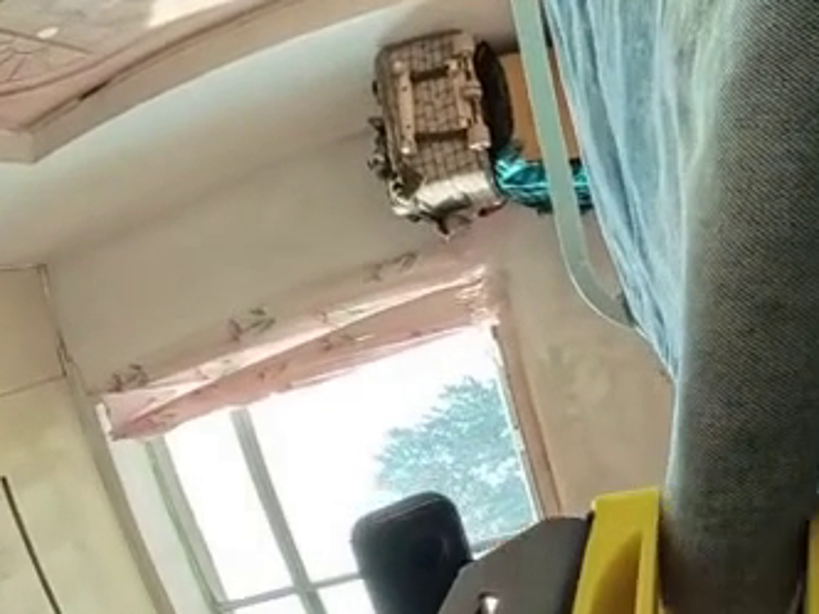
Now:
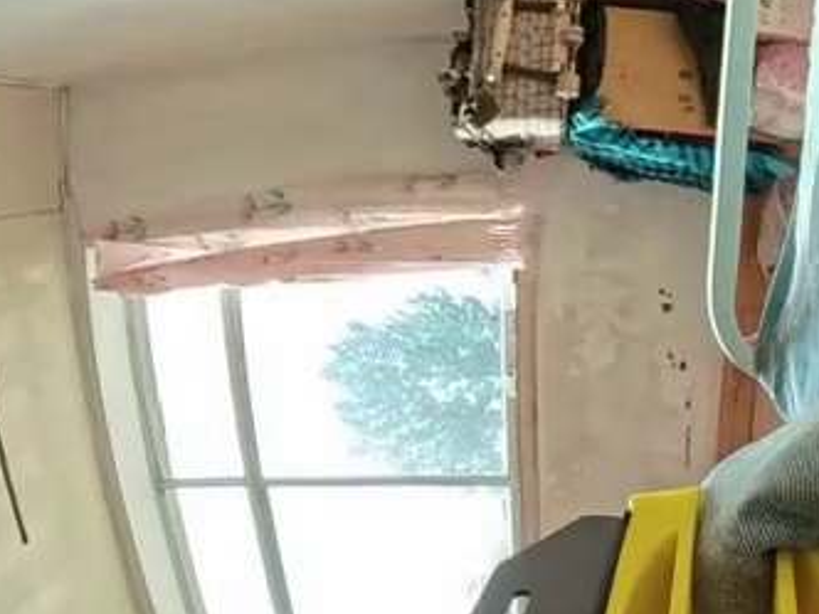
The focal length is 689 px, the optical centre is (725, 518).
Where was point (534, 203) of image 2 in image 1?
[494, 260]
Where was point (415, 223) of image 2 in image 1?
[388, 307]
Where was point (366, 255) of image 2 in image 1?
[351, 348]
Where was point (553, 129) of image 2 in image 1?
[480, 182]
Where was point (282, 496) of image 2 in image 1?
[333, 596]
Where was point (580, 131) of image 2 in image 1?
[507, 178]
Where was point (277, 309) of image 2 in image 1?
[284, 419]
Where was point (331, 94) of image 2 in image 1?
[283, 209]
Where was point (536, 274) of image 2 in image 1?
[514, 327]
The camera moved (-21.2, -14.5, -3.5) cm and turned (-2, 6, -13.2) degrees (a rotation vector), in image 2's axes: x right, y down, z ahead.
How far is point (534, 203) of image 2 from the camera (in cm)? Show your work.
In image 1: (494, 260)
Lens distortion: too large to triangulate
Depth: about 304.7 cm
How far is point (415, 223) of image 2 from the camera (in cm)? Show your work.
In image 1: (388, 307)
Lens distortion: too large to triangulate
Depth: about 296.1 cm
